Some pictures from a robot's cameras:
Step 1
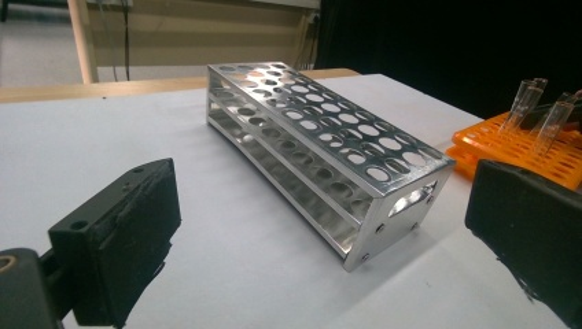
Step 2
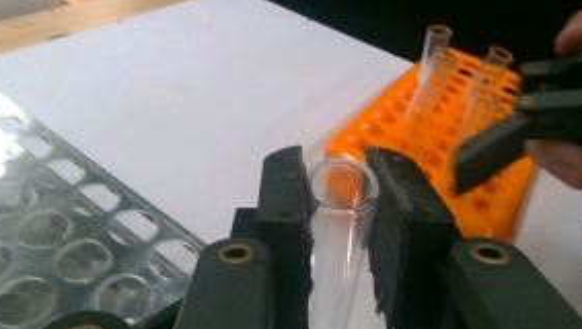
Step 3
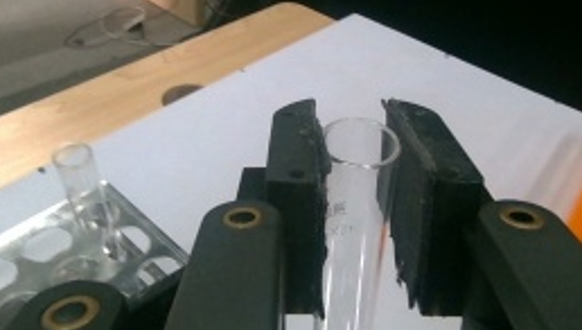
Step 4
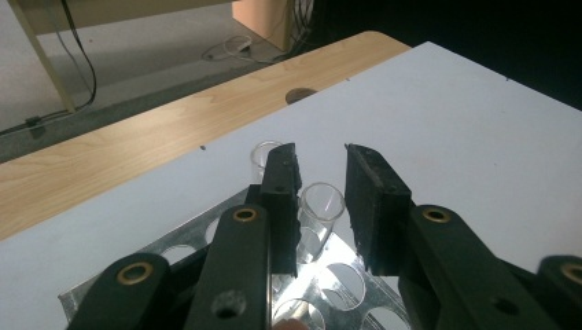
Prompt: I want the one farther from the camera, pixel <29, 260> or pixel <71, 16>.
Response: pixel <71, 16>

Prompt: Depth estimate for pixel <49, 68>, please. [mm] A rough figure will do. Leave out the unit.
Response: 1173

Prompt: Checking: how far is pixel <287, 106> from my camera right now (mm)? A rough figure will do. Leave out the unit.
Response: 319

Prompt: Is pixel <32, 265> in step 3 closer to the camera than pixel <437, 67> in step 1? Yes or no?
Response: Yes

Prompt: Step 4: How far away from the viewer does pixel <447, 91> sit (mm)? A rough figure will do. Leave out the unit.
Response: 367

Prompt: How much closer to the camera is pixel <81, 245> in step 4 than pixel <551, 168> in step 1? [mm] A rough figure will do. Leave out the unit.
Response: 124

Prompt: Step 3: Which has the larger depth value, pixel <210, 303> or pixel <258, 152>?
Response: pixel <258, 152>

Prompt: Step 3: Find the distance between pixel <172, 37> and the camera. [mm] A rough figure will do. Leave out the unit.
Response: 1826

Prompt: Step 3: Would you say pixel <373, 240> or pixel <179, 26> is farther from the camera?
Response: pixel <179, 26>

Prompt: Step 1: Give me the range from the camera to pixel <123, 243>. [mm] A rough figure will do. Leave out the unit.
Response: 65

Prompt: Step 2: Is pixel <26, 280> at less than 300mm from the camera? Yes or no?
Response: Yes

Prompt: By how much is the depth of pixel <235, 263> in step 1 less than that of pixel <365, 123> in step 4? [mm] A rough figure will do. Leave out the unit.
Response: 106

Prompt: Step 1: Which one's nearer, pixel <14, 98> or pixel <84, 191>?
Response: pixel <84, 191>

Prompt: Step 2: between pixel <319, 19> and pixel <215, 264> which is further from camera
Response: pixel <319, 19>

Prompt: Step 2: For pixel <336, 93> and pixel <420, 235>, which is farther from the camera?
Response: pixel <336, 93>

